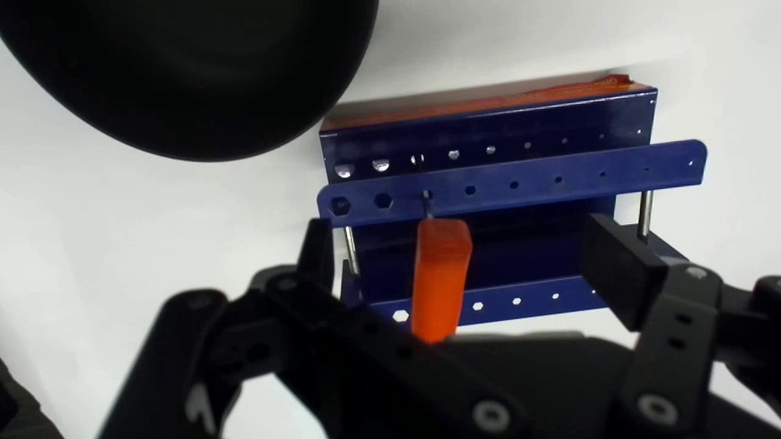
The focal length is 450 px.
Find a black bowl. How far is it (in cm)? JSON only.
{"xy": [207, 78], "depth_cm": 26.7}
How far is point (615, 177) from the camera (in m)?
0.229
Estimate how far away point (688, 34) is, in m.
0.280
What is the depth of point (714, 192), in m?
0.321
